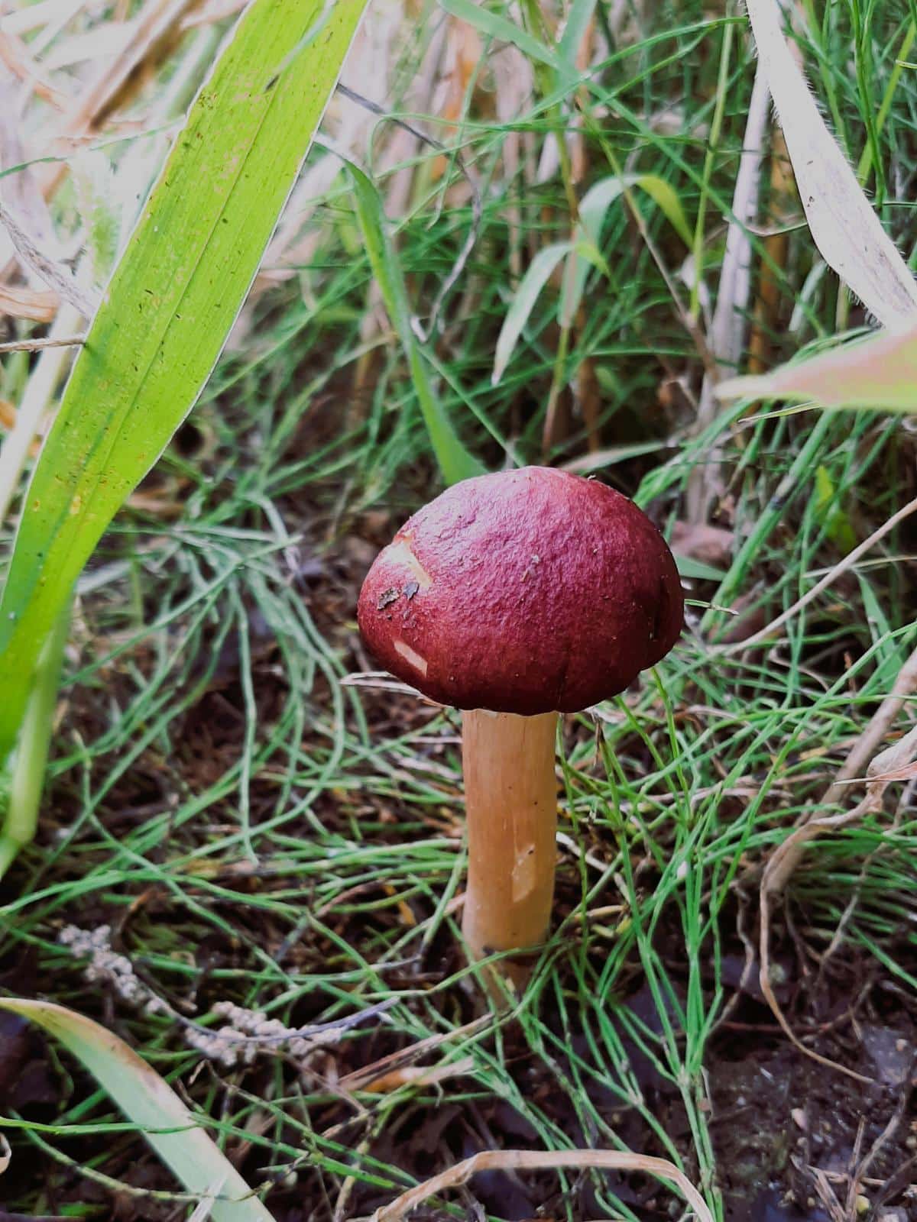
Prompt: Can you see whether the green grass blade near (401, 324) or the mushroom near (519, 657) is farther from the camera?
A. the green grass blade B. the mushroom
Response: A. the green grass blade

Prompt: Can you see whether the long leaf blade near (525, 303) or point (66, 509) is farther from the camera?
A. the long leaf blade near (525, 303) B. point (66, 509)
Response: A. the long leaf blade near (525, 303)

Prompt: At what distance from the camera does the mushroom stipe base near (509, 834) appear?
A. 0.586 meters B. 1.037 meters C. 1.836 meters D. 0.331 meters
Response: D. 0.331 meters

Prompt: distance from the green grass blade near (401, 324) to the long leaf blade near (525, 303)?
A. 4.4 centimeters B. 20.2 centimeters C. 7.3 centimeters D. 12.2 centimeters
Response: A. 4.4 centimeters

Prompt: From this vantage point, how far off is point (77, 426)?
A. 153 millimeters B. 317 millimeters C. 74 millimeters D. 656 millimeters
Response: B. 317 millimeters

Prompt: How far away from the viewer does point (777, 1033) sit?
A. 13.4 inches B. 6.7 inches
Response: A. 13.4 inches

